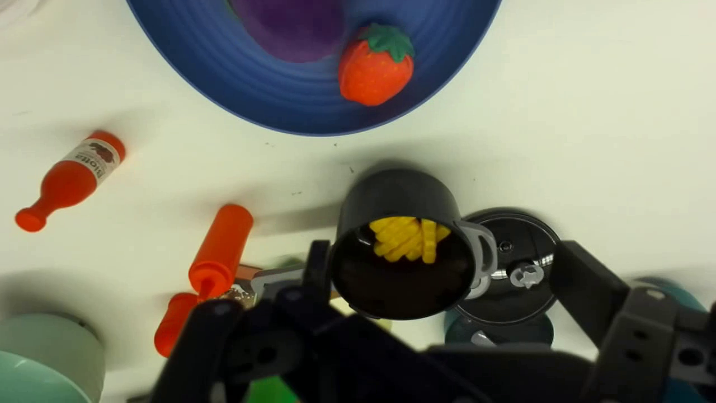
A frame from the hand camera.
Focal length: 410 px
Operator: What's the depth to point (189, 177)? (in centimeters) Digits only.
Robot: 37.8
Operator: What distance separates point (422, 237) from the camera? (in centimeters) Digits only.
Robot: 38.6
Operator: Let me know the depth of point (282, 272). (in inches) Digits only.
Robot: 13.5
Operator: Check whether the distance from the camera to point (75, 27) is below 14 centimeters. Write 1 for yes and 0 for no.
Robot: 0
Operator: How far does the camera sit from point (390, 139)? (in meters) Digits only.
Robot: 0.355
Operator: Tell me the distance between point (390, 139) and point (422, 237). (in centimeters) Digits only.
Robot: 9.8
